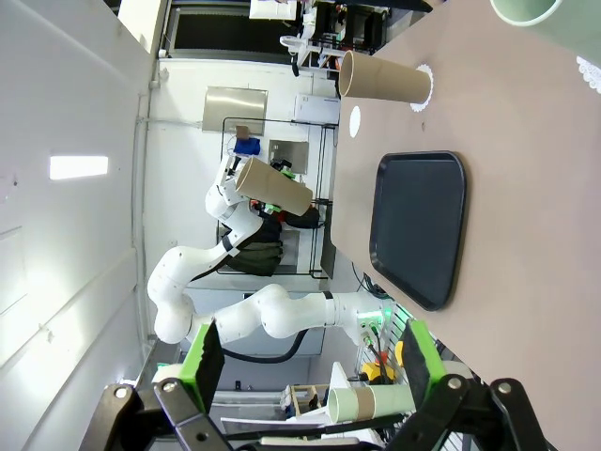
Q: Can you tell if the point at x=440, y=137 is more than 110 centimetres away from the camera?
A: no
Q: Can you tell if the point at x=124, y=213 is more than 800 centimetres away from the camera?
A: no
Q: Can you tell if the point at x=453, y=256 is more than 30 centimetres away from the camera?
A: yes
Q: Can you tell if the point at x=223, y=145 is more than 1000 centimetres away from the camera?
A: no
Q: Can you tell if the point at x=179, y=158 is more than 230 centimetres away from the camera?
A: yes
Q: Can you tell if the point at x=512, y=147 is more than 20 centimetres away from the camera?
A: yes
